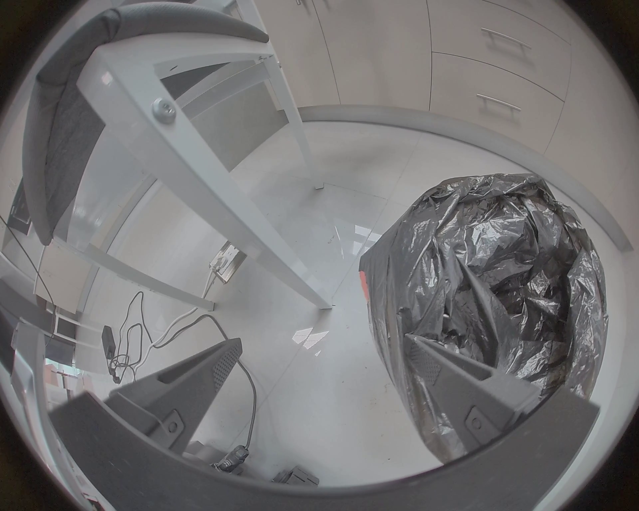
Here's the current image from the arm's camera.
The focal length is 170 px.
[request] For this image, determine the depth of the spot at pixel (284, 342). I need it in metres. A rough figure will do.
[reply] Its depth is about 0.35 metres.
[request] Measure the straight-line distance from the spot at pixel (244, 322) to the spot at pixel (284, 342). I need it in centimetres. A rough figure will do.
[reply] About 12 centimetres.
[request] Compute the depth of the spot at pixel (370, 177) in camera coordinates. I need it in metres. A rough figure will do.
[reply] The depth is 0.51 metres.
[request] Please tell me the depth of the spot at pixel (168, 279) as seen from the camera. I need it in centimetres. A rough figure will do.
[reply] Approximately 54 centimetres.
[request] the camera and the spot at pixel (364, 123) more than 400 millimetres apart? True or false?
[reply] True
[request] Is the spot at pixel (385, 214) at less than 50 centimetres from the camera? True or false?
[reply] True
